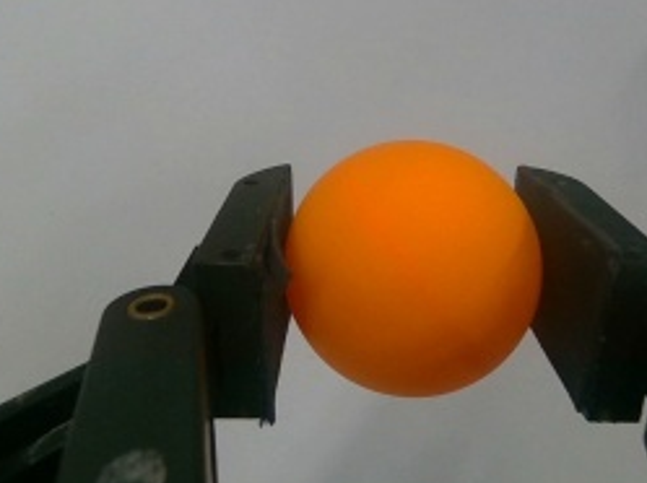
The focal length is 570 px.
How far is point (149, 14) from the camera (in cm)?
29.0
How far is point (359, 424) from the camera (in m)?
0.207
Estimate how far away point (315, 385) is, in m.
0.212
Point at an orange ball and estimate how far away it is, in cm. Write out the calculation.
Pixel: (411, 250)
Opposite edges: (292, 268), (539, 268)
Size in the image = 539 - 292 = 247 px
True size ≈ 3.9 cm
Depth = focal length × true size / size in the image = 570 × 3.9 / 247 = 9.0 cm
